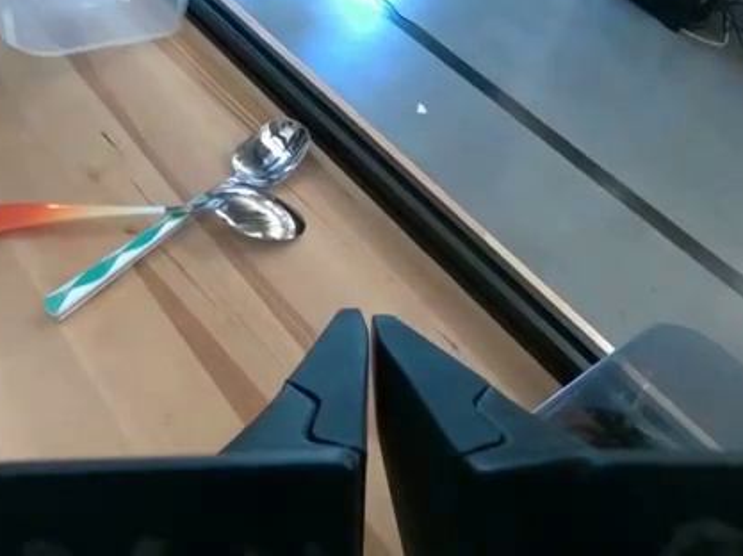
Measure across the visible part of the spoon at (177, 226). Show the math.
Real size ≈ 17.2 cm
Endpoints: (62, 318), (305, 127)
Size in the image = √((305 − 62)² + (318 − 127)²) = 309 px
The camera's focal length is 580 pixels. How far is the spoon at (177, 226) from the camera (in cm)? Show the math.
Distance = focal length × real size ÷ size in the image = 580 × 17.2 ÷ 309 = 32.3 cm
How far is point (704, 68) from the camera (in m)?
2.21
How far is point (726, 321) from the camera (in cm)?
147.5
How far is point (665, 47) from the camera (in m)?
2.27
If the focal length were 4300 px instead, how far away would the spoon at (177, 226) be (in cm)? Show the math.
Distance = focal length × real size ÷ size in the image = 4300 × 17.2 ÷ 309 = 239.4 cm
